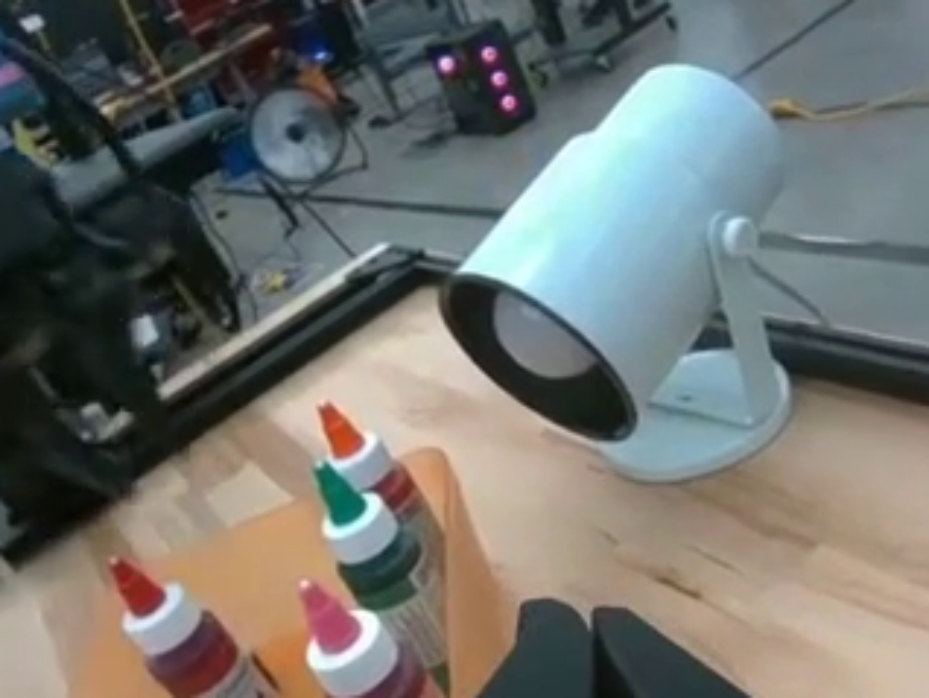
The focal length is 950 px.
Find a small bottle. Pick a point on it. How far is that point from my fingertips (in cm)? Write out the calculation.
Where the fingertips would meet: pixel (590, 644), depth ≈ 10.9 cm
Small bottle: pixel (205, 670), depth ≈ 38.7 cm
Ahead = object depth - fingertip depth = 38.7 - 10.9 = 27.8 cm
Right of the fingertips ≈ -13.0 cm
Down from the fingertips ≈ 5.8 cm
Distance = √(ahead² + right² + down²) = √(27.8² + (-13.0)² + 5.8²) = 31.2 cm
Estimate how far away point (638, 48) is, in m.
4.66
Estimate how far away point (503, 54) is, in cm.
428.8
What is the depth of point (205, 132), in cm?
134.8
